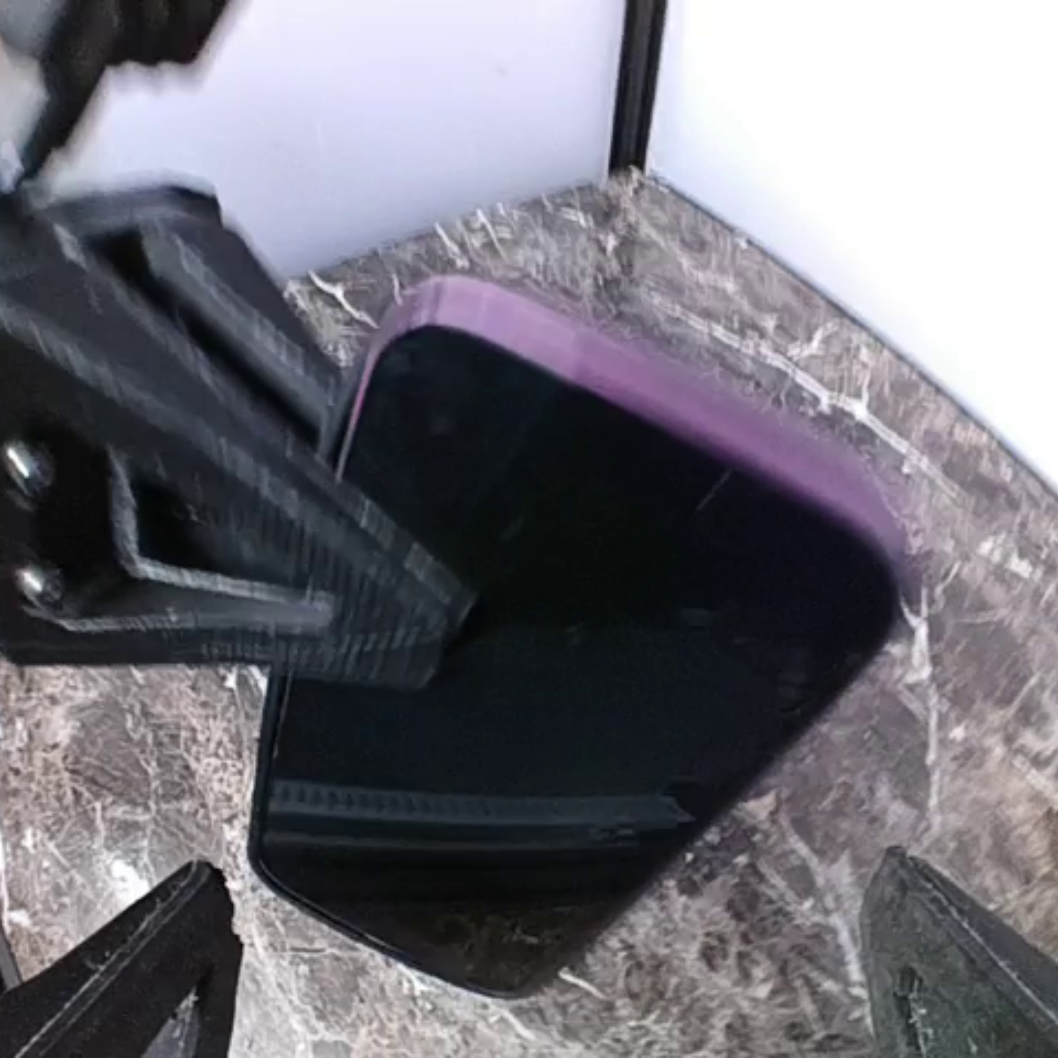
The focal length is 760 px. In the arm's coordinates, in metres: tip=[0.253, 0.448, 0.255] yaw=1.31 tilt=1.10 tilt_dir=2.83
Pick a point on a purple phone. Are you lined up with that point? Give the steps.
Purple phone: at (682, 563)
Where the gripper would land if lowered straight down: (527, 957)
Gap right in the picture: about 0.015 m
Gap up in the picture: about 0.039 m
Picture right, in the arm's axes = (cos(yaw), sin(yaw)) = (cos(1.31), sin(1.31)) = (0.258, 0.966)
Picture up, in the arm's axes = (-sin(yaw), cos(yaw)) = (-0.966, 0.258)
Move = gap right * picture right + gap up * picture up = 0.015 * (0.258, 0.966) + 0.039 * (-0.966, 0.258) = (-0.034, 0.025) m
Goal = tip + move = (0.253, 0.448) + (-0.034, 0.025) = (0.219, 0.473) m
Distance to move = sqrt((-0.034)^2 + 0.025^2) = 0.042 m
Lined up (within 0.02 m)? 0.042 >= 0.02, so no
